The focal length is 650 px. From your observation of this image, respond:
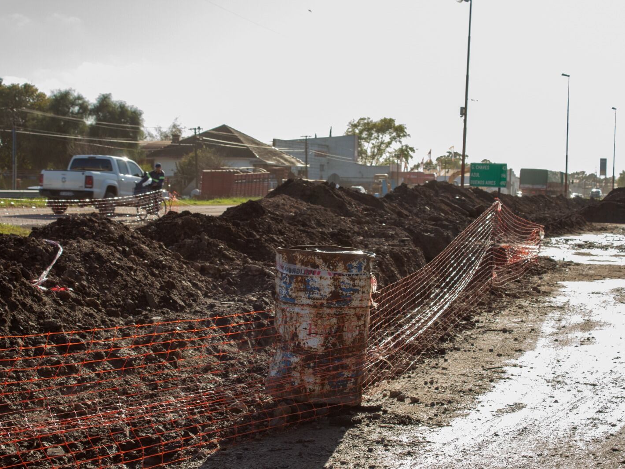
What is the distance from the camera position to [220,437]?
176 inches

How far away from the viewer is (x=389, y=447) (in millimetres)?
4340

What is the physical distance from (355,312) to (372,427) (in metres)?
0.87

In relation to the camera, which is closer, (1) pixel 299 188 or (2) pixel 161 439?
(2) pixel 161 439

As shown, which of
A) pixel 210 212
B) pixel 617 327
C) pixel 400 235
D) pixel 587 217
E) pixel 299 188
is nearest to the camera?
pixel 617 327

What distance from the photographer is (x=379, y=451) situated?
14.0 feet

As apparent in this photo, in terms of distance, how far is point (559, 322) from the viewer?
8.55 meters

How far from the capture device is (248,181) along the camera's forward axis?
46501 mm

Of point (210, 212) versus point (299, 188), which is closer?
point (299, 188)

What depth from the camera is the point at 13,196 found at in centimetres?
3319

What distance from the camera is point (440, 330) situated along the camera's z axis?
26.1 ft

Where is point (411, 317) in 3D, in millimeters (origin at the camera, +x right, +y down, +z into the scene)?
(1293, 1084, 8528)

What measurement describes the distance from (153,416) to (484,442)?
232 centimetres

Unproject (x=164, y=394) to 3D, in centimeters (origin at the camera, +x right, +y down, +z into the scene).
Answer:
(-118, 127, 517)

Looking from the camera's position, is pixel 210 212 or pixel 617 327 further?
pixel 210 212

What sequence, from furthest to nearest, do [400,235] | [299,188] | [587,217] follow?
[587,217] > [299,188] > [400,235]

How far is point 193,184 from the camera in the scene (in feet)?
177

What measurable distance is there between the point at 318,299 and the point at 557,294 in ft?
23.4

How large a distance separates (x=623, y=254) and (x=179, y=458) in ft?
55.6

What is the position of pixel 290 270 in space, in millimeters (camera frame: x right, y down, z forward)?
(-168, 279, 5057)

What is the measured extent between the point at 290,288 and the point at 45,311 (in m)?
2.45

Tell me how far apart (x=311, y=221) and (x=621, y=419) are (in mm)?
9678

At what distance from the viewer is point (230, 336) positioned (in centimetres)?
677
